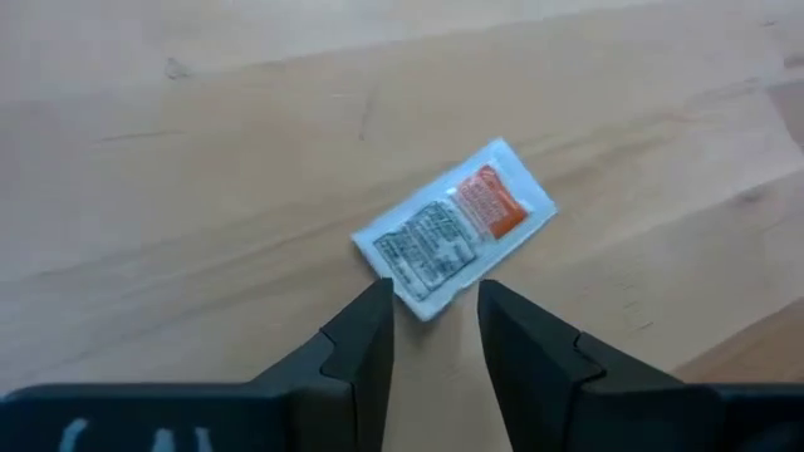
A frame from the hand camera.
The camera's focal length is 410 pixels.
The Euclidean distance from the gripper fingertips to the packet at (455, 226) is 1 in.
